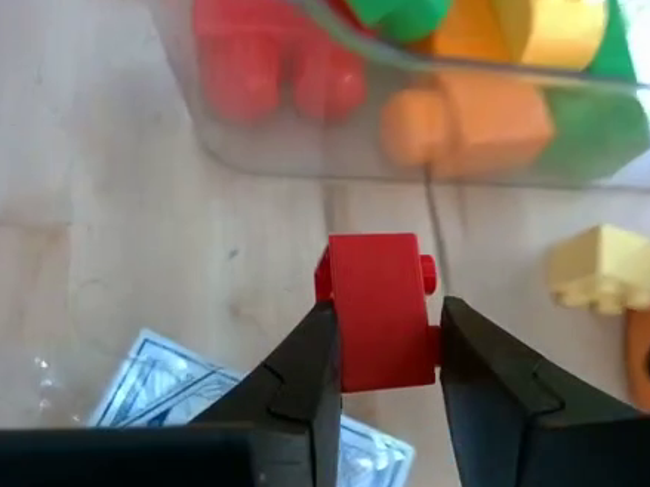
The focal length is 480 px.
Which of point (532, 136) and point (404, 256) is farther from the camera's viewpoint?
point (532, 136)

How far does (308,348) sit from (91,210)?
0.13 m

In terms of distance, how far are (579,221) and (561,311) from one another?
0.04 m

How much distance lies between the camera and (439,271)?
0.633 ft

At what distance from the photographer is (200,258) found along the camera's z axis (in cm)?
17.8

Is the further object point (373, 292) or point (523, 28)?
point (523, 28)

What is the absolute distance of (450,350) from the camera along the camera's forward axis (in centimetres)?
8.8

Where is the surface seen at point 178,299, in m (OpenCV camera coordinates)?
(-0.051, 0.020, 0.172)

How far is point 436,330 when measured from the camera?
0.10 m

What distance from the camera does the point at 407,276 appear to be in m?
0.10

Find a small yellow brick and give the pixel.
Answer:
(613,267)

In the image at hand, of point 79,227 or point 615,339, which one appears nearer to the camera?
point 79,227

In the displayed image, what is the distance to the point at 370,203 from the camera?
0.20 m

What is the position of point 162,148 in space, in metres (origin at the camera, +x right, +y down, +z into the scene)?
(-0.061, -0.036, 0.185)

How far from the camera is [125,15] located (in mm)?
197

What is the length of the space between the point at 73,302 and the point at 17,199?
42 millimetres

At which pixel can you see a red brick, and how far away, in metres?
(379, 316), 0.098 metres

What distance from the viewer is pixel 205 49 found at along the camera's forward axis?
164 mm

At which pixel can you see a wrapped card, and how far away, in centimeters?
(175, 390), 15.0 centimeters

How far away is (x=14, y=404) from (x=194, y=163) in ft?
0.33
